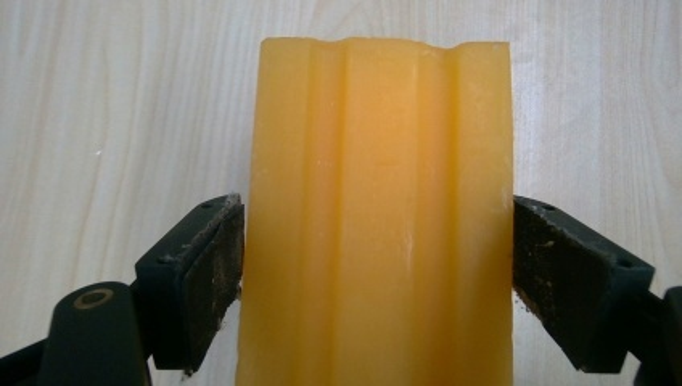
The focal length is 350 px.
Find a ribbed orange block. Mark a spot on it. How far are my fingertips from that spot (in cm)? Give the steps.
Where the fingertips would meet: at (370, 216), depth ≈ 11.4 cm
Ribbed orange block: at (378, 209), depth ≈ 9.1 cm
Forward = object depth - fingertip depth = 9.1 - 11.4 = -2.3 cm
Right of the fingertips ≈ 0.0 cm
Down from the fingertips ≈ -0.3 cm
Total distance = √(forward² + right² + down²) = √((-2.3)² + 0.0² + (-0.3)²) = 2.3 cm
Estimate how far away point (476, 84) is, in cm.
9.4
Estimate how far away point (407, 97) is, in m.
0.09
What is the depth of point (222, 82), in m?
0.19
